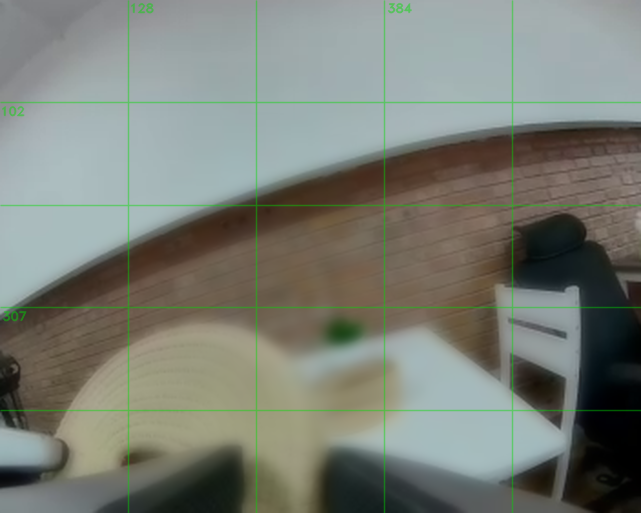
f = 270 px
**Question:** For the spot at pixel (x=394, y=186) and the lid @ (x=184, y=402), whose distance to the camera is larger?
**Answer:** The spot at pixel (x=394, y=186).

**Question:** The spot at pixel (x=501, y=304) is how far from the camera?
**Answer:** 918 millimetres.

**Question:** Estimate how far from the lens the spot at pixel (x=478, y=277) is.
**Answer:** 1103 millimetres.

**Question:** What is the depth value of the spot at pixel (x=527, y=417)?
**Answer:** 344 millimetres.

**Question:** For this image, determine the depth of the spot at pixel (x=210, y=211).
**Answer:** 1085 millimetres.

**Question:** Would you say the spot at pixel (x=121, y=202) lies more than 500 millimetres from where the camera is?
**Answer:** Yes.

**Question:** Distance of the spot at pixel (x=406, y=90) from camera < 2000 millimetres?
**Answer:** Yes.

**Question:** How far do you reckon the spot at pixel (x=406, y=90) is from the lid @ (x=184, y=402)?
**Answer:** 1247 millimetres.

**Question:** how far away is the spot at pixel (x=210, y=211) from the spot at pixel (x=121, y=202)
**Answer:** 432 millimetres.

